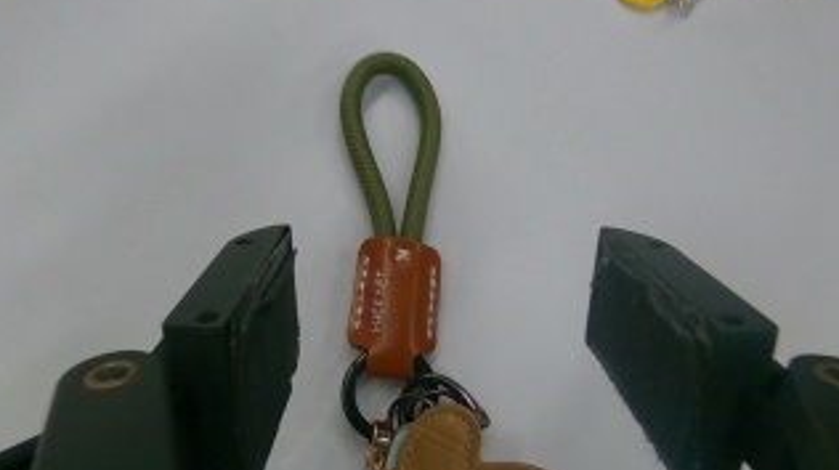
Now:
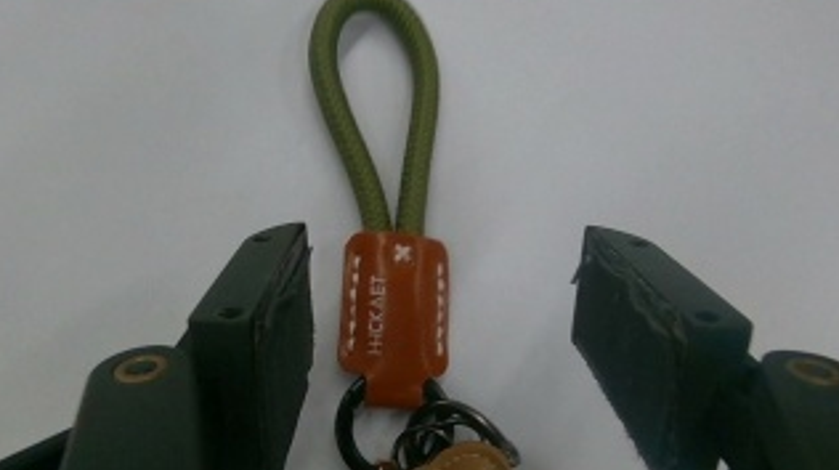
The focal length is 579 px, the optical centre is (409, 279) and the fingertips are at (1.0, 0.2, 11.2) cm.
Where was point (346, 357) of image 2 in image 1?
[353, 333]
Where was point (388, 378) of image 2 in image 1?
[386, 353]
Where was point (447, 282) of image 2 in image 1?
[439, 282]
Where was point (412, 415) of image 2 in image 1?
[405, 386]
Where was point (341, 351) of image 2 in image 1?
[349, 329]
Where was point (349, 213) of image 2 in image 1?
[364, 225]
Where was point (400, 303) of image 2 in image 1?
[399, 294]
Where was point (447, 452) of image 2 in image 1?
[428, 412]
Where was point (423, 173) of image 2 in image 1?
[424, 195]
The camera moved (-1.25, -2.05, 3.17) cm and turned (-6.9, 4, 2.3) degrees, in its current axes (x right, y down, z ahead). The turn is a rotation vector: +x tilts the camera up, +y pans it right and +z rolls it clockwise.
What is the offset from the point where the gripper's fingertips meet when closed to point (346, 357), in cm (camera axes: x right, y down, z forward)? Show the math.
In image 1: (353, 333)
Lens distortion: small
With the camera's turn undone = (353, 333) rotated by (6.9, -4, -2.3) degrees = (313, 266)
Disparity in y = 266 - 357 = -91 px
Pixels from centre = 266 - 279 = -13 px
Depth = (focal length · move down - pixels from centre · move ahead) / disparity = (579 · (-2.05) - (-13) · 3.17) / (-91) = (-1186.95 - (-41.21)) / (-91) = -1145.74 / (-91) = 12.6 cm
Right of the camera = (x - centre x) · depth / focal length = (346 - 409) · 12.6 / 579 = -1.4 cm
Down from the camera = (y - centre y) · depth / focal length = (357 - 279) · 12.6 / 579 = 1.7 cm
From the fingertips = (right, down, depth) - fingertips = (-1.4, 1.7, 12.6) - (1.0, 0.2, 11.2) = (-2.4, 1.5, 1.4) cm
If I closed now, would that point be between the fingertips? no
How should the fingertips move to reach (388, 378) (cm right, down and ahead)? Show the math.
In image 1: (386, 353)
Lens distortion: small
With the camera's turn undone = (386, 353) rotated by (6.9, -4, -2.3) degrees = (347, 285)
Disparity in y = 285 - 378 = -93 px
Pixels from centre = 285 - 279 = 6 px
Depth = (focal length · move down - pixels from centre · move ahead) / disparity = (579 · (-2.05) - 6 · 3.17) / (-93) = (-1186.95 - 19.02) / (-93) = -1205.97 / (-93) = 13.0 cm
Right of the camera = (x - centre x) · depth / focal length = (388 - 409) · 13.0 / 579 = -0.5 cm
Down from the camera = (y - centre y) · depth / focal length = (378 - 279) · 13.0 / 579 = 2.2 cm
From the fingertips = (right, down, depth) - fingertips = (-0.5, 2.2, 13.0) - (1.0, 0.2, 11.2) = (-1.5, 2.0, 1.8) cm
If I closed now, would that point be between the fingertips? no
